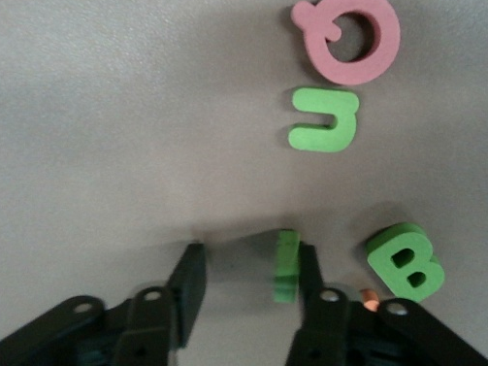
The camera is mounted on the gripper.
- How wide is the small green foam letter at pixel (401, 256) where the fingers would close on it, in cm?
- 2.4 cm.
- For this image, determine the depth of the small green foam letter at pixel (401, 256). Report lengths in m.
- 0.156 m.
